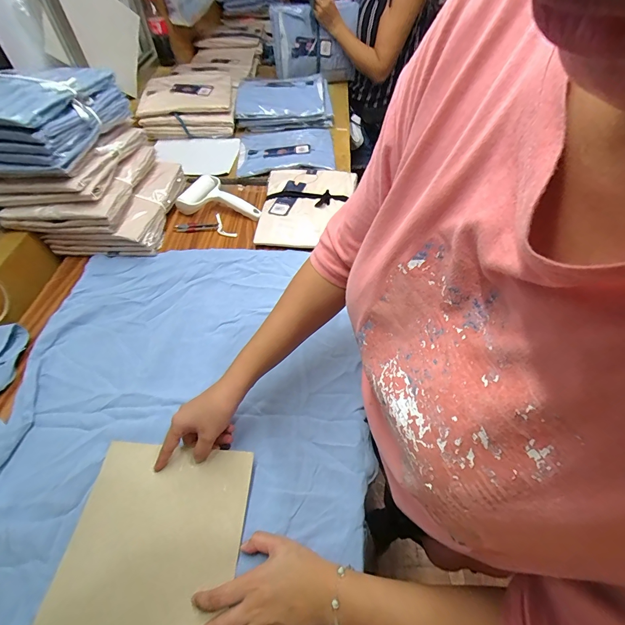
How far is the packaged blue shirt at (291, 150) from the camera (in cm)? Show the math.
Opposite edges: (239, 157), (334, 148)
Actual size ~ 25.6 cm
Size in the image = sqrt((334 - 239)**2 + (157 - 148)**2) = 95 px
Focal length ~ 330 px
Depth = focal length * actual size / size in the image = 330 * 25.6 / 95 = 88.9 cm
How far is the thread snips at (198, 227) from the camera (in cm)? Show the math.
Opposite edges: (174, 228), (217, 227)
Actual size ~ 9.6 cm
Size in the image = sqrt((217 - 174)**2 + (228 - 227)**2) = 43 px
Depth = focal length * actual size / size in the image = 330 * 9.6 / 43 = 73.7 cm
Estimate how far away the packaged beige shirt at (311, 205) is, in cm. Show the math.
Opposite edges: (266, 187), (355, 187)
Actual size ~ 20.4 cm
Size in the image = 355 - 266 = 89 px
Depth = focal length * actual size / size in the image = 330 * 20.4 / 89 = 75.6 cm
